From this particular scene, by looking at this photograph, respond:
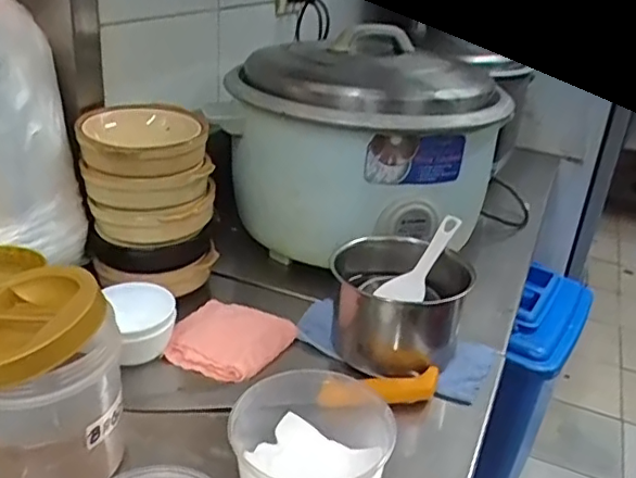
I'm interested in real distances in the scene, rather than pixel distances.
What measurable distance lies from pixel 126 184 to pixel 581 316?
1.237 m

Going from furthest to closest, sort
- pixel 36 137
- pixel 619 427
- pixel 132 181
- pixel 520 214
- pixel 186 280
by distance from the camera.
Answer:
pixel 619 427 → pixel 520 214 → pixel 186 280 → pixel 132 181 → pixel 36 137

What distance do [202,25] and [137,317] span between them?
558 millimetres

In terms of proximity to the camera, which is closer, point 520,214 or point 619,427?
point 520,214

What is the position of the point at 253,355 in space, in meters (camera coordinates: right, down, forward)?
(-0.077, 0.140, 0.754)

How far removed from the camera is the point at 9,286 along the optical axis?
23.04 inches

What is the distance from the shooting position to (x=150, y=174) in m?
0.774

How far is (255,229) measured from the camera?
100.9 centimetres

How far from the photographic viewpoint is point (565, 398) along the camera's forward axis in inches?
89.96

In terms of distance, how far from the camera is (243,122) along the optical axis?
92.1cm

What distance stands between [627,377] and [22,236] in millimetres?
2433

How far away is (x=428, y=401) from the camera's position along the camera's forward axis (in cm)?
72.5

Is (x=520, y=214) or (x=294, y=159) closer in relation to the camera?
(x=294, y=159)

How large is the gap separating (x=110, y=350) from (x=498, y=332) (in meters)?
0.641

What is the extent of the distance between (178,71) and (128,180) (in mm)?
462

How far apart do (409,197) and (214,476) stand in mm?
470

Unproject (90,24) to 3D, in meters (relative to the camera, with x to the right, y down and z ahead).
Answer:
(-0.292, -0.275, 0.807)

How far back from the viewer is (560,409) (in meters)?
2.260

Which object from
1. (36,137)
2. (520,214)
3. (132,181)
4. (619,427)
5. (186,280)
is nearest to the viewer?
(36,137)

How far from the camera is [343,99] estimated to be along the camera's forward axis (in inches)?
33.92

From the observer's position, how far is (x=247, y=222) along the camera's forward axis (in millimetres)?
1024

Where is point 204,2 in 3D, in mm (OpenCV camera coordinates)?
(-191, -398, 1062)

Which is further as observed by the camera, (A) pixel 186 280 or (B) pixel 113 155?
(A) pixel 186 280
